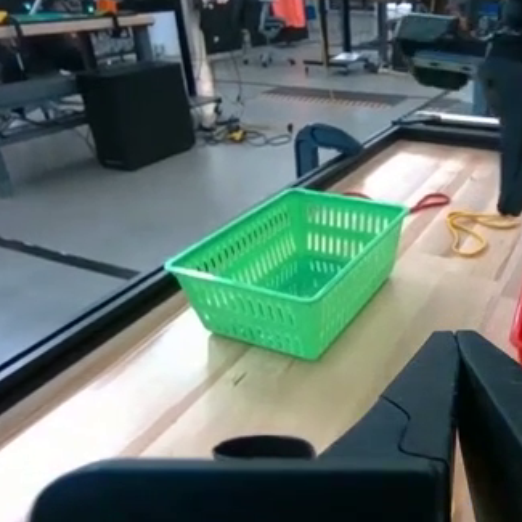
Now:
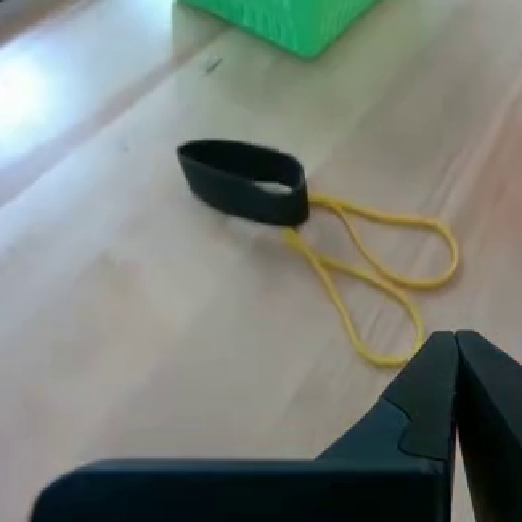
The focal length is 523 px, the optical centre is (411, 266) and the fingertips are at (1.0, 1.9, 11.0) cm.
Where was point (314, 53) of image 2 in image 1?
[317, 356]
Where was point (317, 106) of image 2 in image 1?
[323, 396]
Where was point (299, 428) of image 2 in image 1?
out of view
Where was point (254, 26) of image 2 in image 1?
[269, 344]
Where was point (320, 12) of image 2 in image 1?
[319, 324]
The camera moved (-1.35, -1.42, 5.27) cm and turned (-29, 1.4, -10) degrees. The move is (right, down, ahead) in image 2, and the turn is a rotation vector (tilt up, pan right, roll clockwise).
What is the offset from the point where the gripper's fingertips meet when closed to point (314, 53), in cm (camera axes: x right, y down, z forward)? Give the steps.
Match in image 1: (317, 356)
Lens distortion: small, but the shift is too small to rely on once the turn is undone
Depth ≈ 25.7 cm
Right of the camera = (x - centre x) · depth / focal length = (314 - 411) · 25.7 / 523 = -4.8 cm
Down from the camera = (y - centre y) · depth / focal length = (53 - 266) · 25.7 / 523 = -10.5 cm
From the fingertips = (right, down, depth) - fingertips = (-4.8, -10.5, 25.7) - (1.0, 1.9, 11.0) = (-5.8, -12.4, 14.7) cm
Would the fingertips close on that exact spot? no
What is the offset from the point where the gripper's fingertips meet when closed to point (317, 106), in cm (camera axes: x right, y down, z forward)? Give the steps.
Match in image 1: (323, 396)
Lens distortion: small
Without the rotation = (323, 396) rotated by (29, -1.4, 10) degrees = (311, 108)
Shift in x = 311 - 317 = -6 px, too small to triangulate
Depth ≈ 24.8 cm
Right of the camera = (x - centre x) · depth / focal length = (317 - 411) · 24.8 / 523 = -4.5 cm
Down from the camera = (y - centre y) · depth / focal length = (106 - 266) · 24.8 / 523 = -7.6 cm
From the fingertips = (right, down, depth) - fingertips = (-4.5, -7.6, 24.8) - (1.0, 1.9, 11.0) = (-5.5, -9.5, 13.8) cm
Would the fingertips close on that exact spot? no
